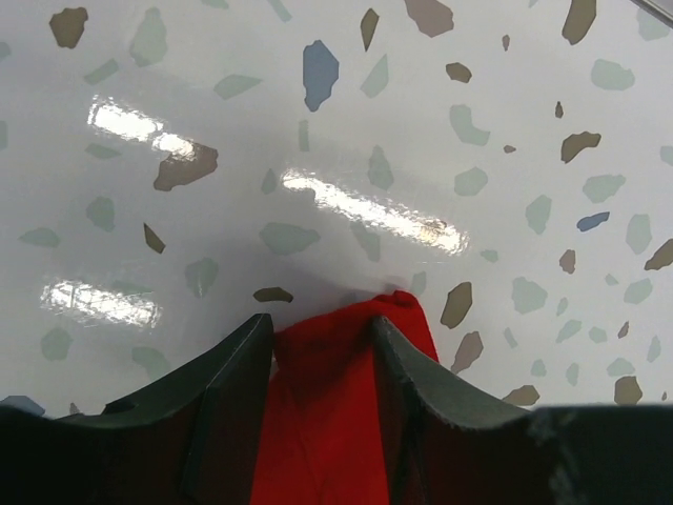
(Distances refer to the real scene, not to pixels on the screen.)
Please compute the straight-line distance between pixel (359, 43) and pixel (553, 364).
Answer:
about 16.1 cm
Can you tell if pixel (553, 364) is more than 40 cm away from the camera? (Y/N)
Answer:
N
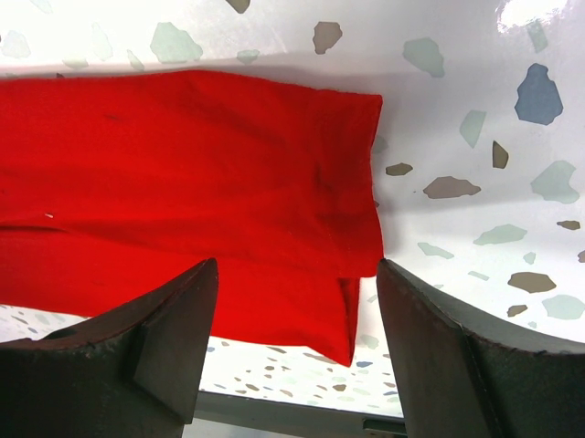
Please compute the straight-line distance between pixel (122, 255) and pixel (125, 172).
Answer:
about 8.1 cm
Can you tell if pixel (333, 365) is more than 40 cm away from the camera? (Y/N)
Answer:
N
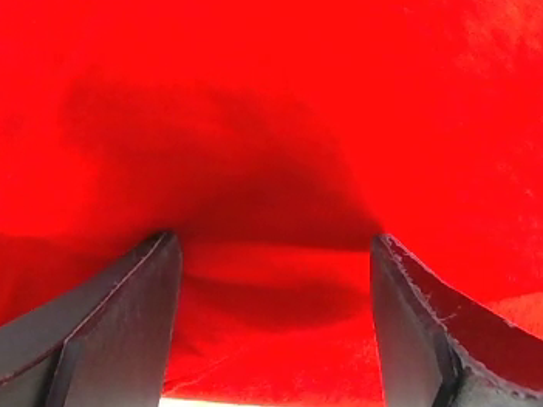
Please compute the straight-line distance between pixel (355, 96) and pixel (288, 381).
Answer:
about 8.2 cm
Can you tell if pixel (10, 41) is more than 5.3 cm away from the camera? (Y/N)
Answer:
Y
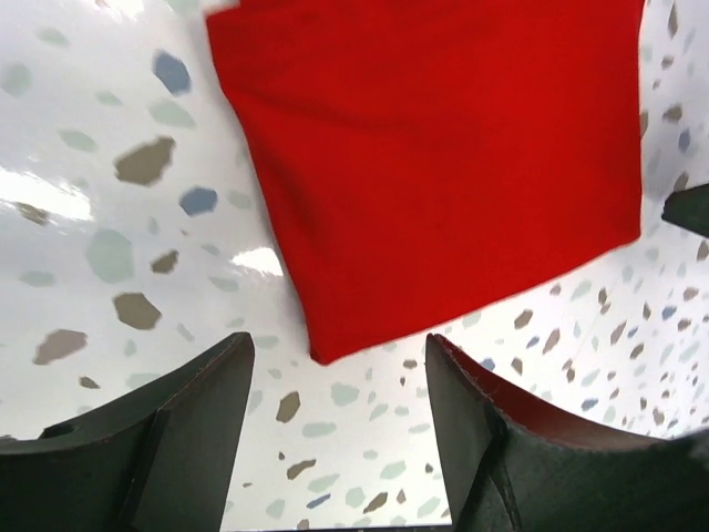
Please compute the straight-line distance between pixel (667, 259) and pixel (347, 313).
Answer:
about 27.3 cm
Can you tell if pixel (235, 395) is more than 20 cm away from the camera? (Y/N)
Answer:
N
